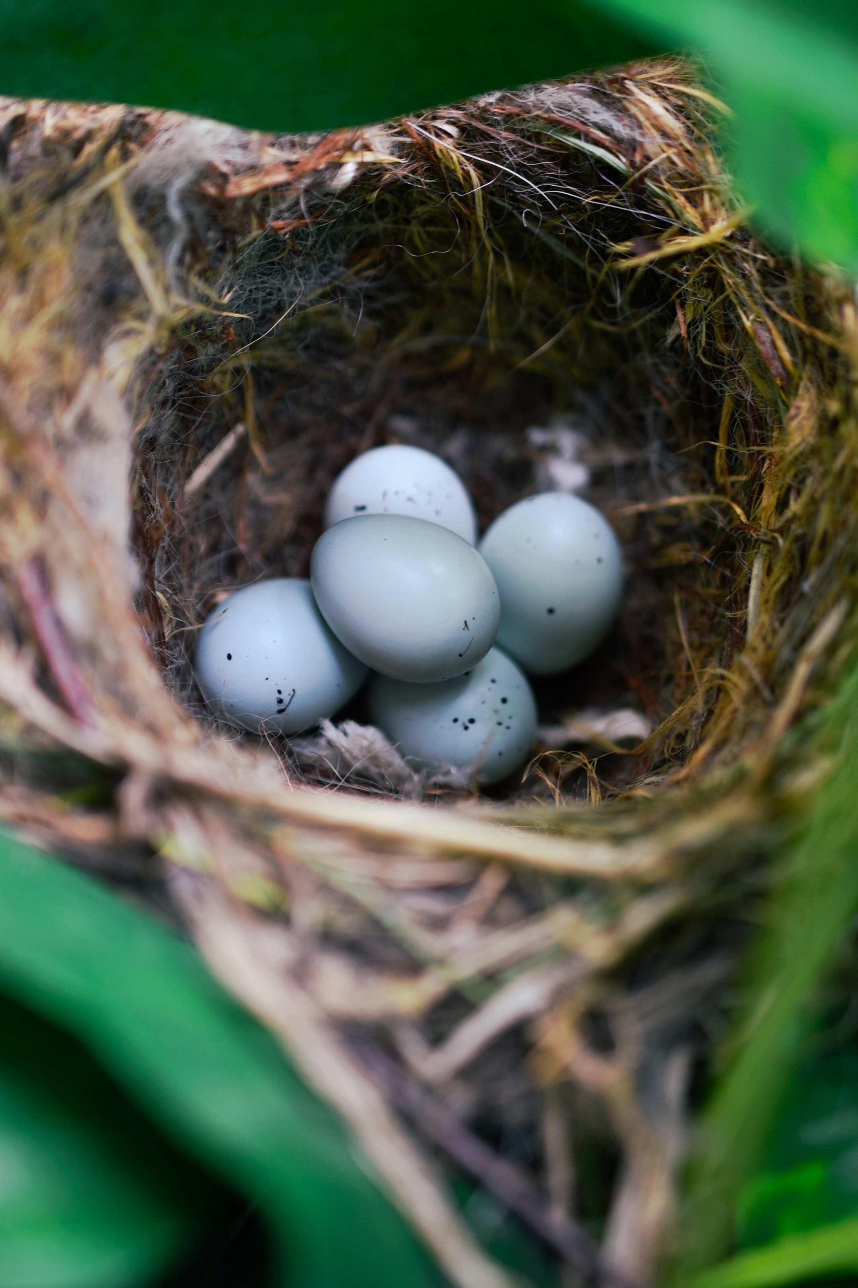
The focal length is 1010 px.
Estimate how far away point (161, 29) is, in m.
0.08
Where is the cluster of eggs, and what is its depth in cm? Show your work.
Pixel: (419, 616)
Edges: (196, 670), (620, 565)
Apparent span = √((620 − 196)² + (670 − 565)²) = 437 px
Actual span ≈ 4.5 cm
Distance from the camera = focal length × actual span / apparent span = 1010 × 4.5 / 437 = 10.4 cm
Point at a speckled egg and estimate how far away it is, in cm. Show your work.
Pixel: (405, 596)
Edges: (317, 541), (489, 648)
Apparent span = √((489 − 317)² + (648 − 541)²) = 203 px
Actual span ≈ 2.0 cm
Distance from the camera = focal length × actual span / apparent span = 1010 × 2.0 / 203 = 10.0 cm
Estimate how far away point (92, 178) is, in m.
0.09
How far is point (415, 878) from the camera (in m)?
0.07
